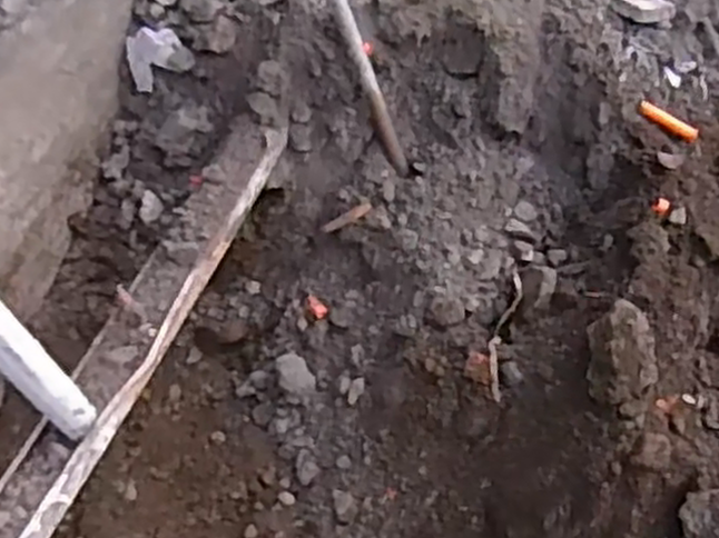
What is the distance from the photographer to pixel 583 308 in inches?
49.87

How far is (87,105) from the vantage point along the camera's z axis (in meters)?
1.498

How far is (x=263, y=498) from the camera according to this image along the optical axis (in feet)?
4.832

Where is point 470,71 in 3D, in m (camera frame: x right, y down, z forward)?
(0.184, -0.320, 1.442)

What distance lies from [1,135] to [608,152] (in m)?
0.891

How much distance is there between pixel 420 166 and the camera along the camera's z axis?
148.7 centimetres

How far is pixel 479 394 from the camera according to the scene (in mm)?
1319

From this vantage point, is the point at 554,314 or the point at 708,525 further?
the point at 554,314

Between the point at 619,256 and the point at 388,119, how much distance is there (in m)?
0.445

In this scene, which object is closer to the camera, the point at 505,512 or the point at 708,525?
the point at 708,525

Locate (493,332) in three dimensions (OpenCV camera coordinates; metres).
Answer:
(0.210, 0.100, 1.349)

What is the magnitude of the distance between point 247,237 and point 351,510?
492 millimetres

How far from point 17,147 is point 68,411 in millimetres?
443

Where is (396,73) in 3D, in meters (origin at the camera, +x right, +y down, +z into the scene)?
(0.067, -0.320, 1.481)

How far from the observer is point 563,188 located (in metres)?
1.451

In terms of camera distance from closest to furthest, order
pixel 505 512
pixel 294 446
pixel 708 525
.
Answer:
pixel 708 525, pixel 505 512, pixel 294 446

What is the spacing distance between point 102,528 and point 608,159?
1005mm

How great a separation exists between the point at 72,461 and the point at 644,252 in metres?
0.818

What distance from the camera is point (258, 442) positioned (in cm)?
152.0

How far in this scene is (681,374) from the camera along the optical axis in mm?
1205

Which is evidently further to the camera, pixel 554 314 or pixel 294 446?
pixel 294 446

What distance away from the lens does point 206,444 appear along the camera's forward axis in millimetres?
1548

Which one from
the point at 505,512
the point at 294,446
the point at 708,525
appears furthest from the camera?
the point at 294,446
